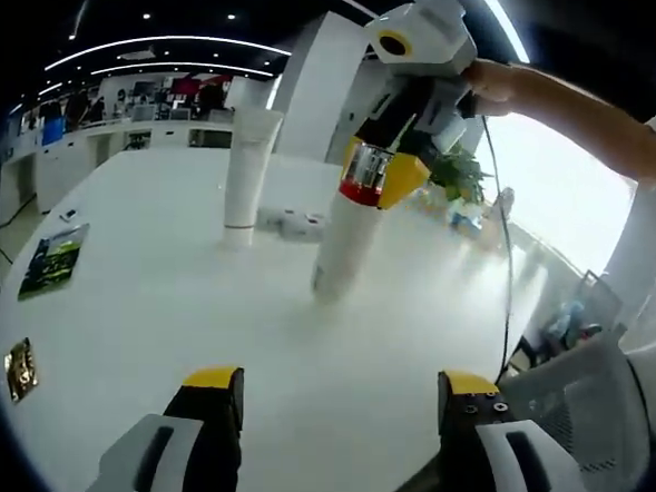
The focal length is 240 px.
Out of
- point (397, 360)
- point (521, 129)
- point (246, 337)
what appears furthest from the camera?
point (521, 129)

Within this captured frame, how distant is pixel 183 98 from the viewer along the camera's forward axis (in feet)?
10.032

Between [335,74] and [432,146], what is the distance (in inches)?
114.66

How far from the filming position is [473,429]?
5.1 centimetres

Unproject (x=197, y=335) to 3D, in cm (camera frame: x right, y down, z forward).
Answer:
(-12.0, 7.8, 17.9)

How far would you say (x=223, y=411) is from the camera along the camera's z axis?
64 millimetres

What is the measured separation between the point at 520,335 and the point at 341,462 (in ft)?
1.373

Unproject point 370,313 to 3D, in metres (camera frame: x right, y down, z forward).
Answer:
(0.052, 0.083, 0.277)

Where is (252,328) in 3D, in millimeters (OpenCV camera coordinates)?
(-74, 78, 208)

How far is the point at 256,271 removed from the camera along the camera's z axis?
0.941ft

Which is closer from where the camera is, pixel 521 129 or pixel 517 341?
pixel 517 341

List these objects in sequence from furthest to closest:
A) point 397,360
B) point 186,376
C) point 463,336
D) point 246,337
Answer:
point 463,336 > point 397,360 > point 246,337 > point 186,376

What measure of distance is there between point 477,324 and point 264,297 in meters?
0.329

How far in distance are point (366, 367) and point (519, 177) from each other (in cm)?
238.7

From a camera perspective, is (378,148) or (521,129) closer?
(378,148)

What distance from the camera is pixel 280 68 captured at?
427.3 centimetres

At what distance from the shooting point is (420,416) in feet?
0.527

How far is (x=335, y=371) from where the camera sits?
0.192m

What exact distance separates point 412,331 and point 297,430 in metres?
0.188

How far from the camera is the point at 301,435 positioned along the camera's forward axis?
0.130 metres

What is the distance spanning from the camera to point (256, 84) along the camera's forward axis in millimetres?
4336

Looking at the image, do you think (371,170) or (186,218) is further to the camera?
(186,218)

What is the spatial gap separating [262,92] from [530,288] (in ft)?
19.219
